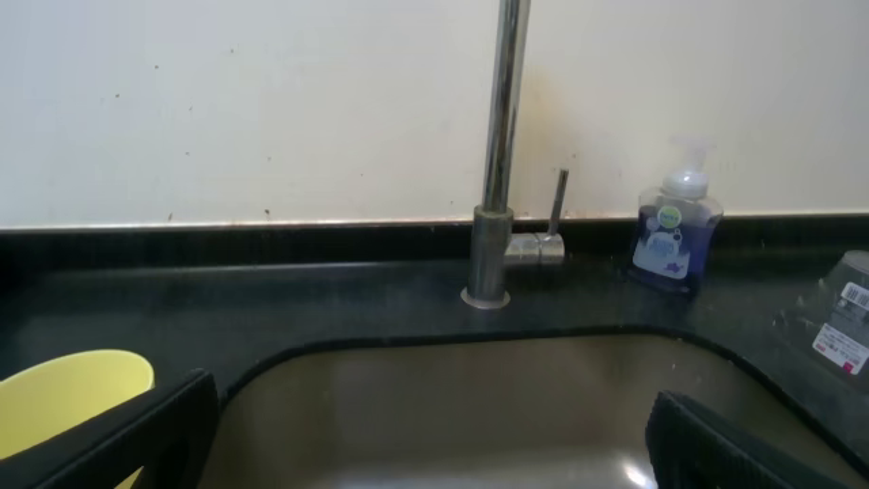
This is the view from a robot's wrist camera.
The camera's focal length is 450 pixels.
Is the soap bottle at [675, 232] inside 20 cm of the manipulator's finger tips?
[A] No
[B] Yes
A
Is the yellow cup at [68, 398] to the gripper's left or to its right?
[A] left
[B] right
A
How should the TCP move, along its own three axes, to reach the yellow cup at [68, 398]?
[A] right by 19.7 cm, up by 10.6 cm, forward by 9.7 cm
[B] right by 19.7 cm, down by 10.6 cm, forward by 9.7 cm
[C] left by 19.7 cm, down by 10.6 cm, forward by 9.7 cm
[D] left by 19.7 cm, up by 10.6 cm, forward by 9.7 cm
C
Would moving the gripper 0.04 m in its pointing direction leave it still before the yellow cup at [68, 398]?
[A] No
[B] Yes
B
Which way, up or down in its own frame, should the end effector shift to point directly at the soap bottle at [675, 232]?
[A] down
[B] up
A
